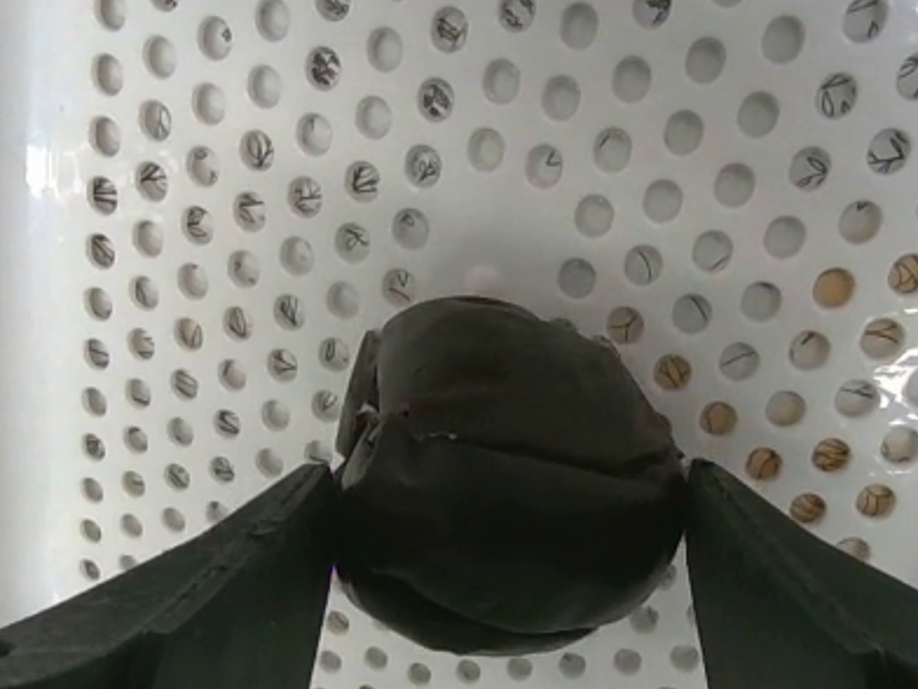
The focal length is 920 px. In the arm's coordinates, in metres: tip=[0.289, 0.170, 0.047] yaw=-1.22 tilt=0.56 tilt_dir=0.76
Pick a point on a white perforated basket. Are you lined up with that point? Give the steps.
White perforated basket: at (853, 101)
Where the gripper would land: (509, 487)
Gap right in the image ≈ 0.048 m
Gap up in the image ≈ 0.059 m
Image right, in the arm's axes = (cos(yaw), sin(yaw)) = (cos(-1.22), sin(-1.22)) = (0.344, -0.939)
Image up, in the arm's axes = (-sin(yaw), cos(yaw)) = (0.939, 0.344)
Move = gap right * image right + gap up * image up = 0.048 * (0.344, -0.939) + 0.059 * (0.939, 0.344) = (0.072, -0.025) m
Target = tip + move = (0.289, 0.170) + (0.072, -0.025) = (0.361, 0.145) m
Distance to move = sqrt(0.072^2 + (-0.025)^2) = 0.076 m
Lined up (within 0.02 m)? 0.076 >= 0.02, so no
